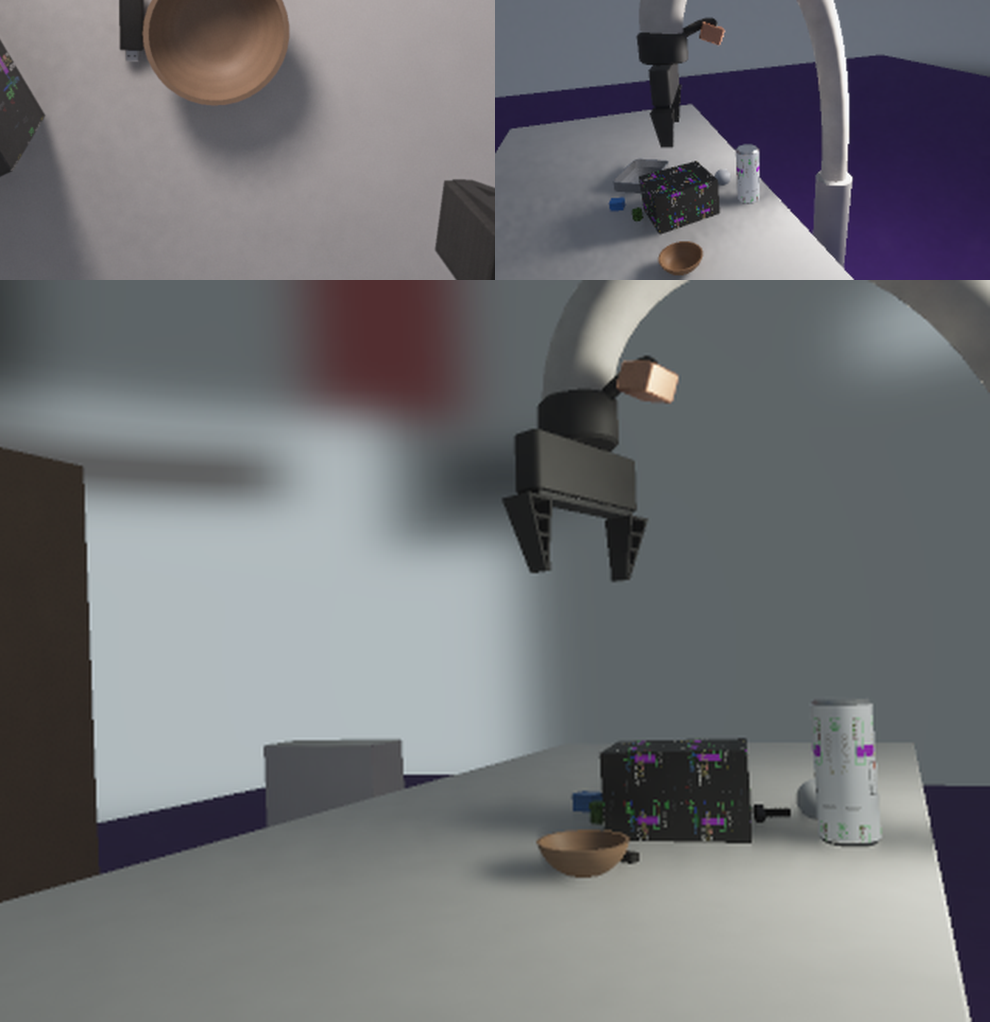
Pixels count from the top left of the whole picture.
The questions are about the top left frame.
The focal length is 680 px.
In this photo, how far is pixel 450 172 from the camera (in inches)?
17.57

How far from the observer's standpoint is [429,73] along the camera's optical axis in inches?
16.60

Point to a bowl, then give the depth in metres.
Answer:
(216,32), 0.396 metres

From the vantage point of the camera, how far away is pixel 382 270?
1.535 feet

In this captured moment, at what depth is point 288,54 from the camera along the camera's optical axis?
1.341 feet

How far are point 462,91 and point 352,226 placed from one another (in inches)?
4.34

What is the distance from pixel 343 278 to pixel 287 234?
0.053m

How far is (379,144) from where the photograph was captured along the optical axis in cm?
43.5

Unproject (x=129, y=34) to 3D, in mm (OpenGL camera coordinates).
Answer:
(-68, 61, -387)

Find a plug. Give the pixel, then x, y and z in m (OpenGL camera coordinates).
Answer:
[131, 24], at (-0.067, 0.067, -0.385)

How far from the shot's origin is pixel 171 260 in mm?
450

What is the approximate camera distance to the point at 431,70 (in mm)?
421

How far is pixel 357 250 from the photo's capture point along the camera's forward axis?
0.461 metres

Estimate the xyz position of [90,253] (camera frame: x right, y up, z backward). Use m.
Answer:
(-0.104, -0.075, -0.443)
